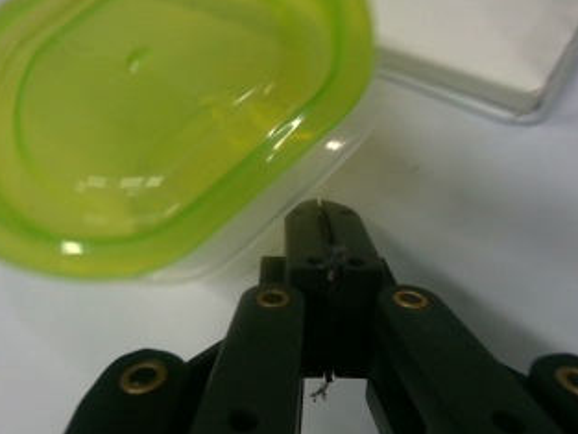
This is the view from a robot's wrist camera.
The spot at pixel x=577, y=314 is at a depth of 4 inches.
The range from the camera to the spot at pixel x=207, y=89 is 6 inches.
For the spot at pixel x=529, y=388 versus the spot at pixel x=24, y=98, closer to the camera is the spot at pixel x=529, y=388.
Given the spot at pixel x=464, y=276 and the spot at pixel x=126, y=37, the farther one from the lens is the spot at pixel x=126, y=37.
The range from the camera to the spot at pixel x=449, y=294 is 5 inches.
